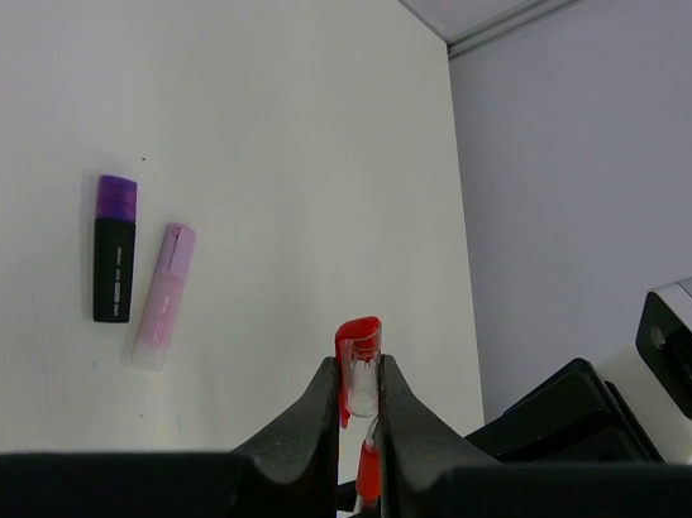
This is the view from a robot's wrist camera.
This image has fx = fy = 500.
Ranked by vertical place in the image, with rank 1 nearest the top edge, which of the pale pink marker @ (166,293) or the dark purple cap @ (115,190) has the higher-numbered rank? the pale pink marker
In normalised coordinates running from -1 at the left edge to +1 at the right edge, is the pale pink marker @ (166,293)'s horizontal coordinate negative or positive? negative
